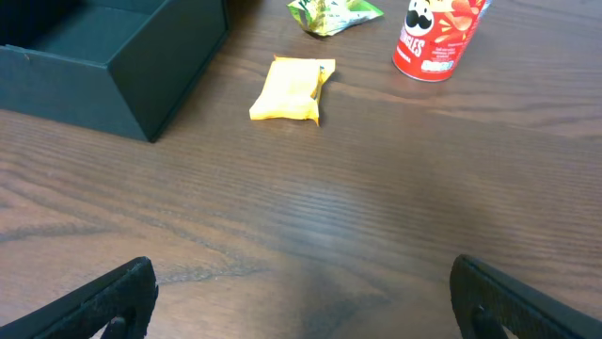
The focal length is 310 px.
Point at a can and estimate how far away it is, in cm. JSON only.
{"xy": [442, 22], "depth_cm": 26.8}
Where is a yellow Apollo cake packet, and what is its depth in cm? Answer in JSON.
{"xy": [297, 75], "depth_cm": 27.9}
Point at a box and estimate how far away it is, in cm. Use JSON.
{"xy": [109, 39], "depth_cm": 33.6}
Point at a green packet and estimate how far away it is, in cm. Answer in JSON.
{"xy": [324, 17], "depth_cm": 34.3}
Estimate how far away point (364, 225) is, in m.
0.223
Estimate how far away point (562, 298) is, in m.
0.198
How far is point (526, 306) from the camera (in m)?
0.065
